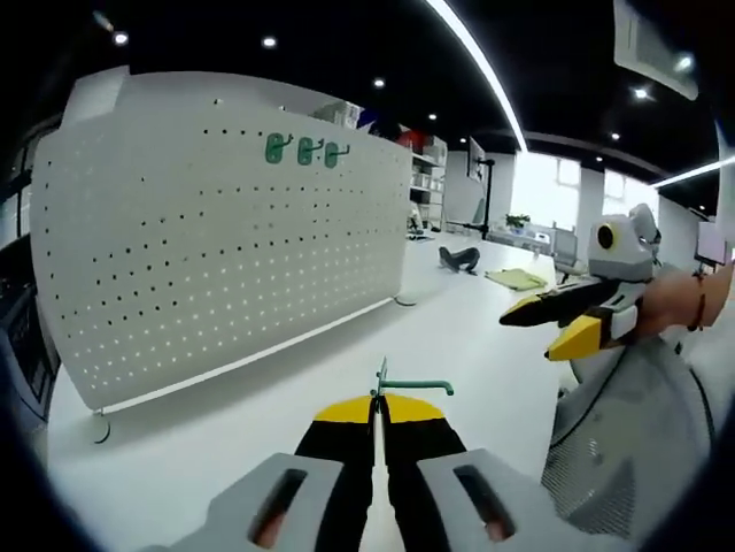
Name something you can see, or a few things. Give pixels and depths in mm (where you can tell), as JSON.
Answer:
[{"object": "upright pegboard", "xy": [218, 230], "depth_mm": 257}, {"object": "green hook", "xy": [405, 384]}, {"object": "tabletop", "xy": [482, 335], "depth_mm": 462}]

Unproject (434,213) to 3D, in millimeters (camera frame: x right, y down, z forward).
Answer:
(1285, -1436, 4858)

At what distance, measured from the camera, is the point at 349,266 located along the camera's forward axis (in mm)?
462

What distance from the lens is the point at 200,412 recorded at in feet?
0.72

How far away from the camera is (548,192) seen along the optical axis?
13.548ft

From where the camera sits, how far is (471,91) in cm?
271.0

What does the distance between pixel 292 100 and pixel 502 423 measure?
3.48 metres

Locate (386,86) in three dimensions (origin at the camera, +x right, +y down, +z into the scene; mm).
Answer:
(203, -3063, 2915)

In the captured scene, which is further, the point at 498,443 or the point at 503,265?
the point at 503,265

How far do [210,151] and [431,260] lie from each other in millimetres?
955

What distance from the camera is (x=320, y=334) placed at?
43.8 centimetres

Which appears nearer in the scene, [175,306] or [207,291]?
[175,306]

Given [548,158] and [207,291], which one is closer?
[207,291]

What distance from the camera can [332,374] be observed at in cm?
33.9

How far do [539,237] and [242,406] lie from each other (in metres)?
4.02

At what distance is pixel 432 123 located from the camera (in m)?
4.14

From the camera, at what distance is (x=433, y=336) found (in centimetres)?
45.7

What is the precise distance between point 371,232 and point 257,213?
24.6cm
